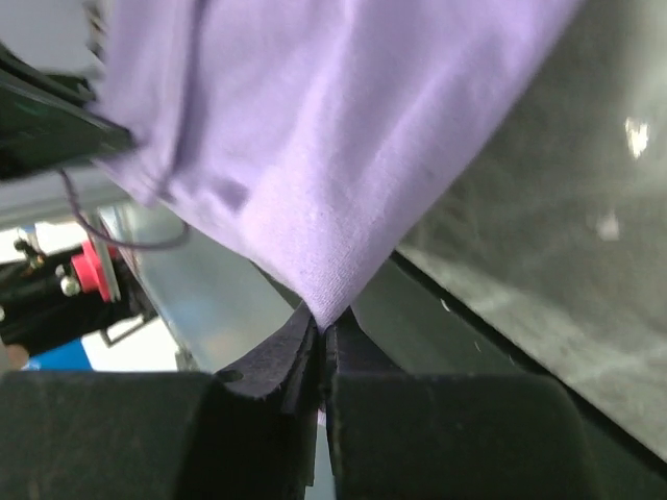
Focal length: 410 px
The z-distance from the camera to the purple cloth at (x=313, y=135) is 17 centimeters.
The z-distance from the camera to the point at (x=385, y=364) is 8 centimeters.
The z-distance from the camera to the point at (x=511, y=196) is 17 centimeters.
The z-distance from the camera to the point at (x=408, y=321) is 25 centimeters.
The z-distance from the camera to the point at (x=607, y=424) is 17 centimeters.
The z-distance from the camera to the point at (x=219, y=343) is 59 centimeters.
